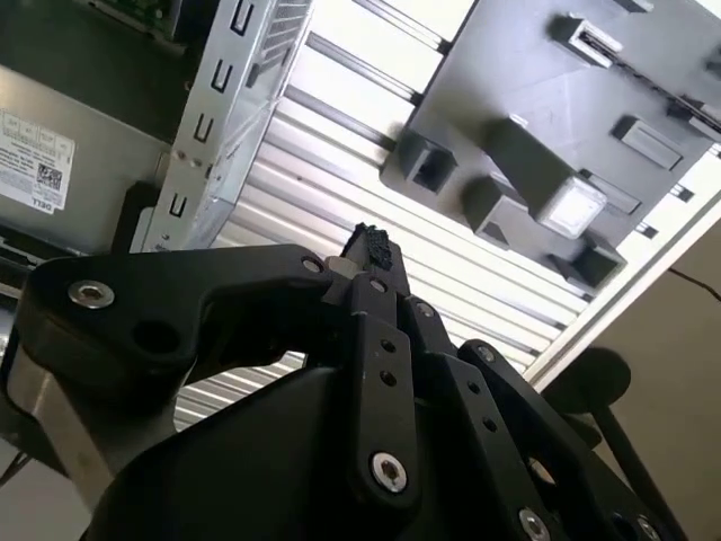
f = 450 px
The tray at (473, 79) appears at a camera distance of 320 mm.
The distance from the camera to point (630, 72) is 313 mm.
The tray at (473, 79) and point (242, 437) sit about 318 mm from each other.
